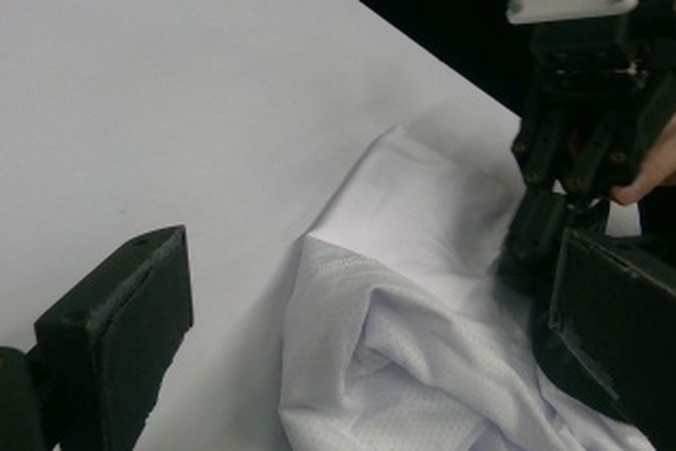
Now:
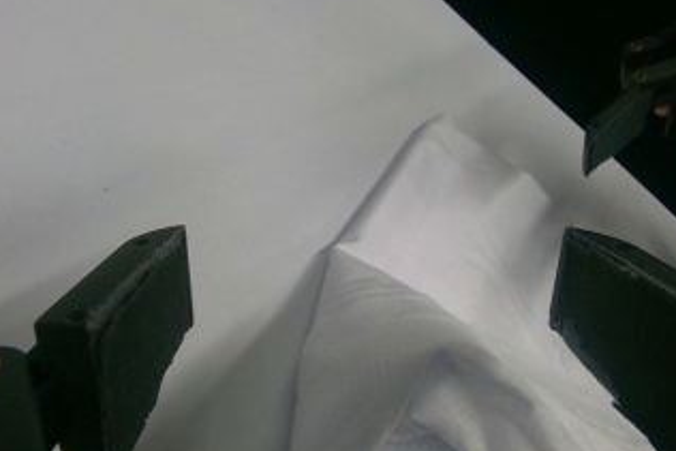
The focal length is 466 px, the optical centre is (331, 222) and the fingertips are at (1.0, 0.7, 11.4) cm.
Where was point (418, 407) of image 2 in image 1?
[368, 336]
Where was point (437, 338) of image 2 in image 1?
[375, 283]
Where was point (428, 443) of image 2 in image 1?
[390, 372]
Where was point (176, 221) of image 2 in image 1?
[176, 222]
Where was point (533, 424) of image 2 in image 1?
[455, 337]
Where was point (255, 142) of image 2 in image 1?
[237, 162]
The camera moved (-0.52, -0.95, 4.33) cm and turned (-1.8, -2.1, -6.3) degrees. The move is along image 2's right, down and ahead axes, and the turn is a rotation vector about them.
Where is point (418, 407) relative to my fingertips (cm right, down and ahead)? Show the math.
In image 1: (368, 336)
Lens distortion: small
With the camera's turn undone = (368, 336) rotated by (1.8, 2.1, 6.3) degrees = (373, 325)
Shift in y = 325 - 407 = -82 px
Pixels from centre = 325 - 222 = 103 px
Depth = (focal length * move down - pixels from centre * move ahead) / shift = (466 * (-0.95) - 103 * 4.33) / (-82) = (-442.7 - 445.99) / (-82) = -888.69 / (-82) = 10.8 cm
Right of the camera = (x - centre x) * depth / focal length = (418 - 331) * 10.8 / 466 = 2.0 cm
Down from the camera = (y - centre y) * depth / focal length = (407 - 222) * 10.8 / 466 = 4.3 cm
Offset = (right, down, depth) - fingertips = (2.0, 4.3, 10.8) - (1.0, 0.7, 11.4) = (1.0, 3.6, -0.6) cm
Between the fingers? no
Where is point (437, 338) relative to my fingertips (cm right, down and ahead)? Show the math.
In image 1: (375, 283)
Lens distortion: small
With the camera's turn undone = (375, 283) rotated by (1.8, 2.1, 6.3) degrees = (386, 274)
Shift in y = 274 - 338 = -64 px
Pixels from centre = 274 - 222 = 52 px
Depth = (focal length * move down - pixels from centre * move ahead) / shift = (466 * (-0.95) - 52 * 4.33) / (-64) = (-442.7 - 225.16) / (-64) = -667.86 / (-64) = 10.4 cm
Right of the camera = (x - centre x) * depth / focal length = (437 - 331) * 10.4 / 466 = 2.4 cm
Down from the camera = (y - centre y) * depth / focal length = (338 - 222) * 10.4 / 466 = 2.6 cm
Offset = (right, down, depth) - fingertips = (2.4, 2.6, 10.4) - (1.0, 0.7, 11.4) = (1.4, 1.9, -1.0) cm
Between the fingers? maybe
